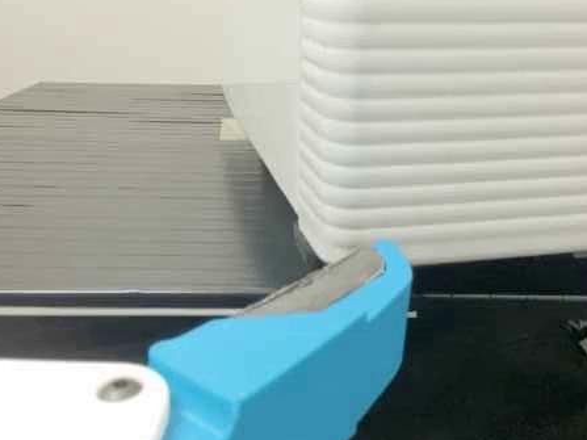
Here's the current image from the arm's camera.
Prompt: Distance between the surface at 561,198 and the surface at 499,153 please
Roughly is fine.
Response: 1in

Prompt: Distance between the door at 504,65 and the surface at 535,223 please
Roughly is fine.
Response: 2in

Prompt: Distance between the surface at 456,198 and the surface at 133,1 please
Roughly is fine.
Response: 24in

Prompt: Distance between the surface at 562,242 and the surface at 62,19 please
Roughly is fine.
Response: 26in

